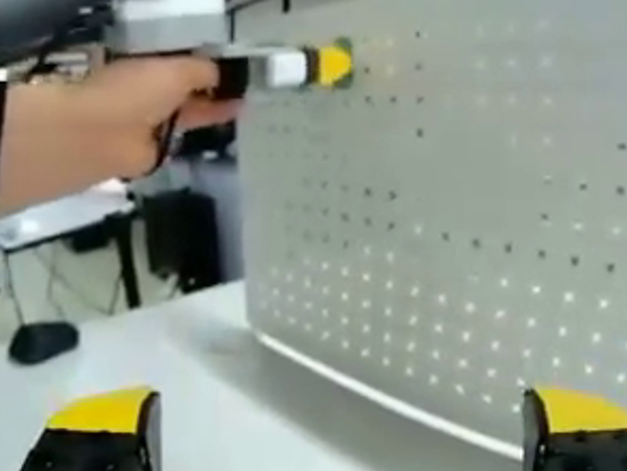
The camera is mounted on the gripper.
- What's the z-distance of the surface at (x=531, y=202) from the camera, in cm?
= 27.8
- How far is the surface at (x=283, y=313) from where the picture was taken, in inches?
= 19.8
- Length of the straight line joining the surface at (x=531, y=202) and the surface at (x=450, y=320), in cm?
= 11.8
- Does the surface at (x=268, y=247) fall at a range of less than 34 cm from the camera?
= Nope.
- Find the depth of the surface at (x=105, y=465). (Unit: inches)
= 3.0
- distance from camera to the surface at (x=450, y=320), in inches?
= 13.6
